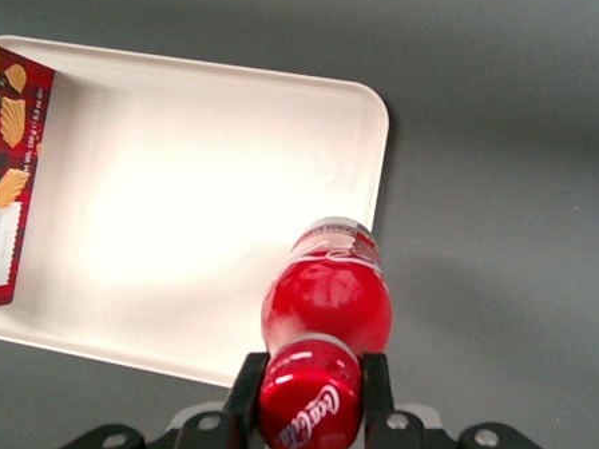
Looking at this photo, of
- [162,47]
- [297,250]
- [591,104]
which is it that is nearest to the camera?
[297,250]

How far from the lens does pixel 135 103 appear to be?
0.46 meters

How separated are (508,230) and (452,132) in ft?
0.30

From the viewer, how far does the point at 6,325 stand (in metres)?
0.48

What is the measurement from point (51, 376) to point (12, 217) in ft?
0.47

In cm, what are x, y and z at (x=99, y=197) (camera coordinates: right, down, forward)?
(-17.5, -2.5, 46.7)

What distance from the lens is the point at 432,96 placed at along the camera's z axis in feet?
1.37

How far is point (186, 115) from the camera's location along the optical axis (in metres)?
0.45

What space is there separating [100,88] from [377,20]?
0.25 meters

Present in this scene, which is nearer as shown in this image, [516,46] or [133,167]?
[516,46]

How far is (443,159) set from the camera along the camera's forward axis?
417mm

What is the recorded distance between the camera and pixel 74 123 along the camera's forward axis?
47.0 centimetres

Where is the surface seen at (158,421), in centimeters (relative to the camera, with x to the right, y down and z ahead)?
(-12.0, 16.9, 45.9)

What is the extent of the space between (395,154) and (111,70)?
26.1 centimetres

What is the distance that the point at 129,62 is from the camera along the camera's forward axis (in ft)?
1.51

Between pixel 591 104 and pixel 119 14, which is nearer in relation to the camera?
pixel 591 104

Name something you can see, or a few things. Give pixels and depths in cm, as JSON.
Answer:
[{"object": "bottle", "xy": [326, 309], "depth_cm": 17.3}]

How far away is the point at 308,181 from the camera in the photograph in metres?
0.43
